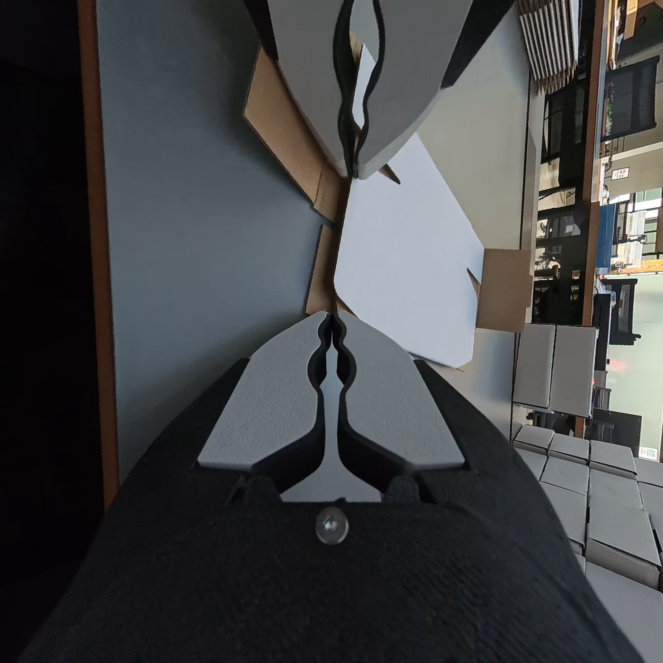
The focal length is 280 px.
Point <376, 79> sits 9.5 centimetres from the camera.
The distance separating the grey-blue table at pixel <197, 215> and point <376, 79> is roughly 7.7 centimetres.
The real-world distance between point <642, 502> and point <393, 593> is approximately 55.8 centimetres.
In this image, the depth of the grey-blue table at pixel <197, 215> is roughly 9.8 centimetres.
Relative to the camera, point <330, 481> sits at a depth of 15.8 centimetres.
